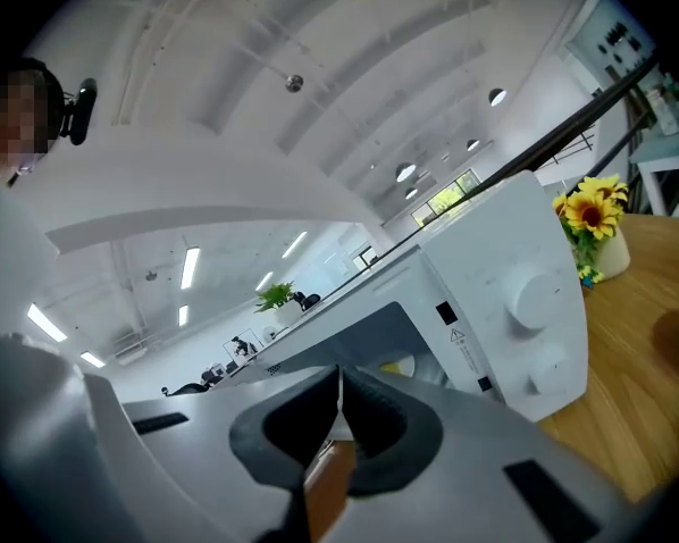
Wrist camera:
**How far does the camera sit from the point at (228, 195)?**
53.8 inches

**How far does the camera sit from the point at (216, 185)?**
51.1 inches

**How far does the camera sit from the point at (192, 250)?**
91.1 inches

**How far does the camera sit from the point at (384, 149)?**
147.0 inches

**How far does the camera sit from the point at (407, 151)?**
154.3 inches

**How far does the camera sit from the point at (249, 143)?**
82.1 inches

